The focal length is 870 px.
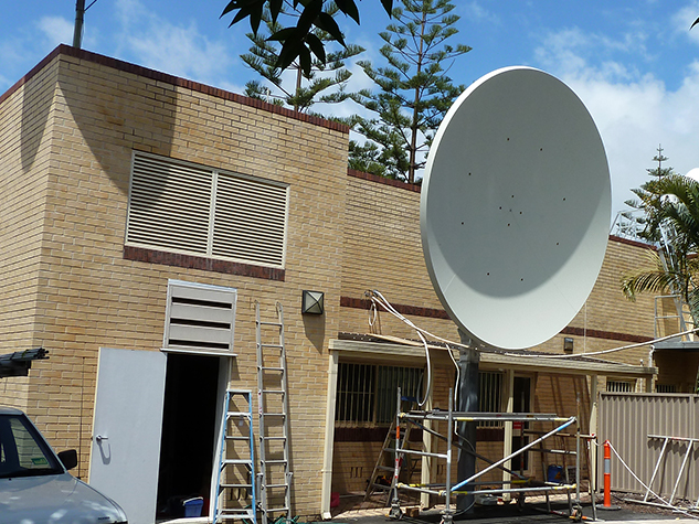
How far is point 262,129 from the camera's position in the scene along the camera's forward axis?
12.6 m

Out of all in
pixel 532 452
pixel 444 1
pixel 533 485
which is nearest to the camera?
pixel 533 485

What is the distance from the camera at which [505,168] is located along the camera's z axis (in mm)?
11388

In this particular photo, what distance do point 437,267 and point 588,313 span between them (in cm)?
1066

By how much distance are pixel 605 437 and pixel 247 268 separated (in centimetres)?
762

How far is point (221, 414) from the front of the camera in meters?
12.1

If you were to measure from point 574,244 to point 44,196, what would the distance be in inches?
282

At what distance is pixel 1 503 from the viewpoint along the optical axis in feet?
20.3

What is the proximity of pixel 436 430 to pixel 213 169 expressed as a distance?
6405mm

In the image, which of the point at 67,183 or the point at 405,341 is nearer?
the point at 67,183

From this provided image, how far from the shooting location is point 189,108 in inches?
471

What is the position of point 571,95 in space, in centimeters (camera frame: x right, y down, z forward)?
(313, -236, 1204)

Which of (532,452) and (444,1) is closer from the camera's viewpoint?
(532,452)

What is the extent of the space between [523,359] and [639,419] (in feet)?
7.59

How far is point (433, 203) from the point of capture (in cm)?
1030

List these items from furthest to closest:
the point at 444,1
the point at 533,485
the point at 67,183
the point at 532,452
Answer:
the point at 444,1
the point at 532,452
the point at 533,485
the point at 67,183

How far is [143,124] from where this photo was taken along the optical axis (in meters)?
11.6

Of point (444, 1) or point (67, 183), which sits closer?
point (67, 183)

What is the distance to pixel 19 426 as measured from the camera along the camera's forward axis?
7778mm

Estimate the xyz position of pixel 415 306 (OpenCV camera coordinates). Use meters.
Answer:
(1.25, 0.83, 16.27)

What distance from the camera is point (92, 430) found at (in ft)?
35.6

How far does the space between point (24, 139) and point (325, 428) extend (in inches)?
224

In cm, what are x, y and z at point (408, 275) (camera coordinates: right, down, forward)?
(110, 25, 1620)
